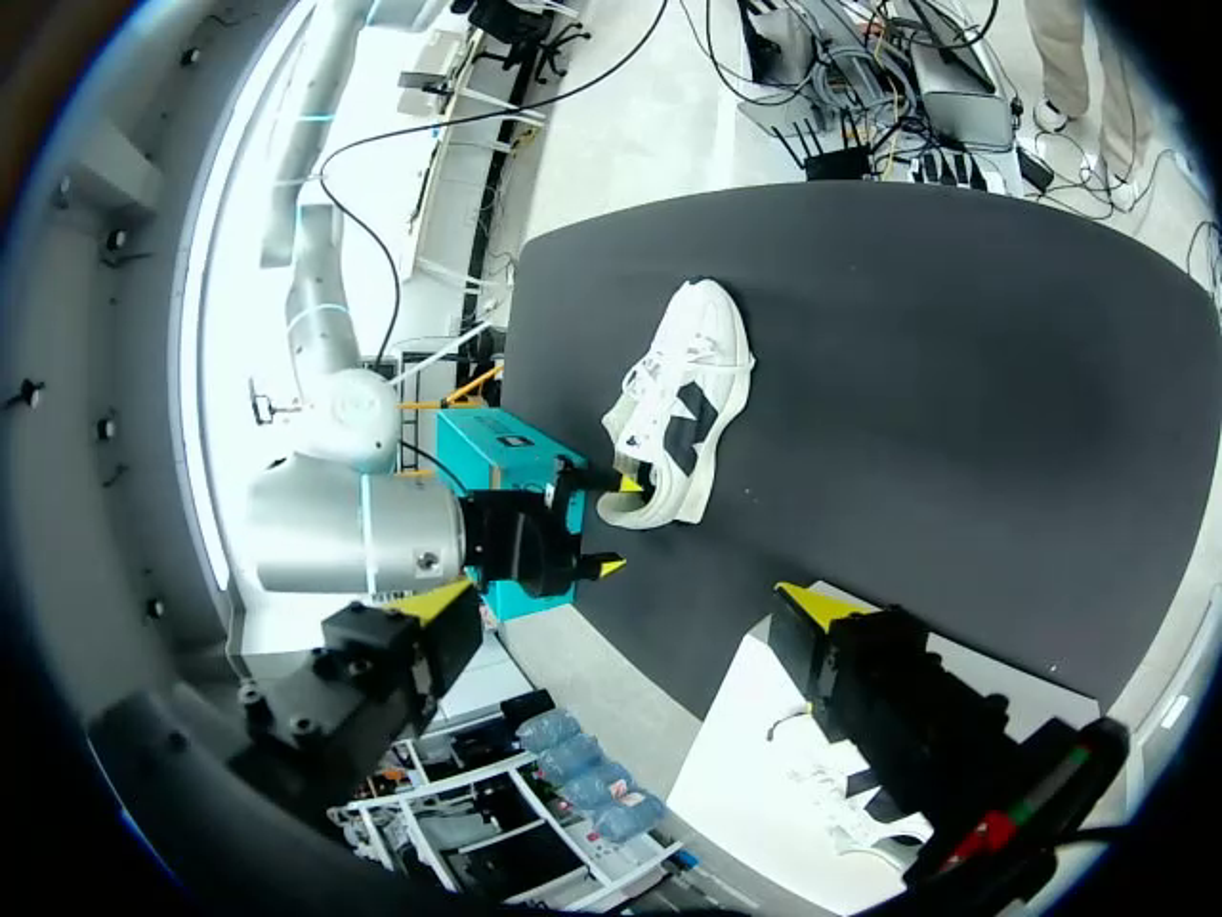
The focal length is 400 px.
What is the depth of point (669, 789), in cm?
165.6
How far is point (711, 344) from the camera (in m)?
0.393
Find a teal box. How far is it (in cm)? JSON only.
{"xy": [489, 449], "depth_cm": 63.2}
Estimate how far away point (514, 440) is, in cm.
69.6
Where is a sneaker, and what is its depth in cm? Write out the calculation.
Position in the image: (690, 386)
Edges: (630, 527), (721, 288)
Size in the image = sqrt((721 - 630)^2 + (527 - 288)^2) = 256 px
Actual size ≈ 27.6 cm
Distance = focal length * actual size / size in the image = 400 * 27.6 / 256 = 43.1 cm
